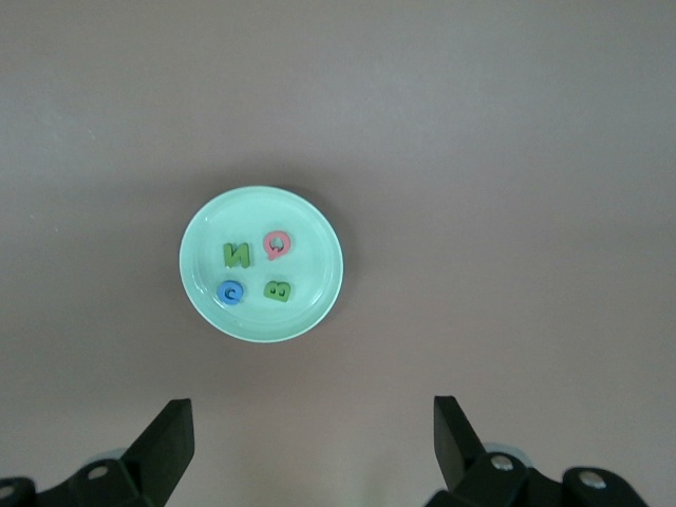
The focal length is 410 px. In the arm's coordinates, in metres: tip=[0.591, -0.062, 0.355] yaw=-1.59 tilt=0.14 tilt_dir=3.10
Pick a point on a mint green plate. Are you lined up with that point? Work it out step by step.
Mint green plate: pixel (245, 213)
Where the gripper would land: (329, 232)
Gap right in the image ≈ -0.102 m
Gap up in the image ≈ 0.021 m
Image right, in the arm's axes = (cos(yaw), sin(yaw)) = (cos(-1.59), sin(-1.59)) = (-0.019, -1.000)
Image up, in the arm's axes = (-sin(yaw), cos(yaw)) = (1.000, -0.019)
Move = gap right · image right + gap up · image up = -0.102 · (-0.019, -1.000) + 0.021 · (1.000, -0.019) = (0.023, 0.102) m
Goal = tip + move = (0.591, -0.062) + (0.023, 0.102) = (0.614, 0.040) m
Length of the move = √(0.023² + 0.102²) = 0.105 m
Lined up (within 0.02 m)? 0.105 ≥ 0.02, so no
